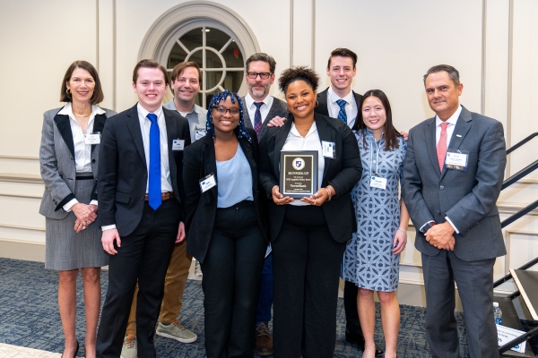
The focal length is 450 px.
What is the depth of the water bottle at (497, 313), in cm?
307.6
